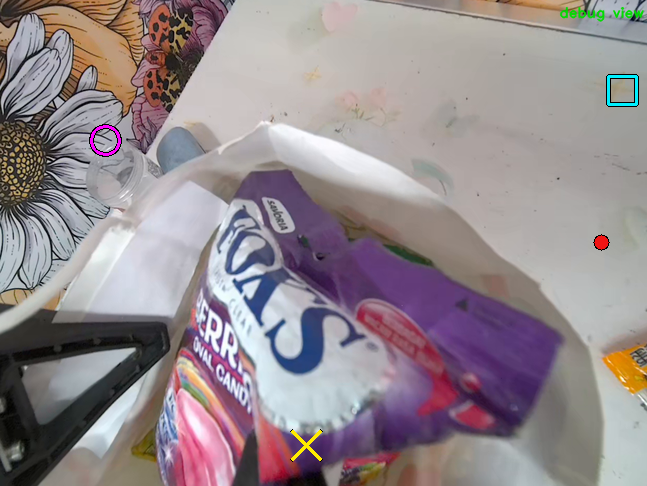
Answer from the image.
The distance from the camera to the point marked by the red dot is 36.0 centimeters.
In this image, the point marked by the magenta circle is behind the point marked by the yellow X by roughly 43.8 centimeters.
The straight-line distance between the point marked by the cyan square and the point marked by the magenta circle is 64.1 centimeters.
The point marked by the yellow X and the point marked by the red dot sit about 39.1 centimeters from each other.
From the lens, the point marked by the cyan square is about 39.7 centimeters away.
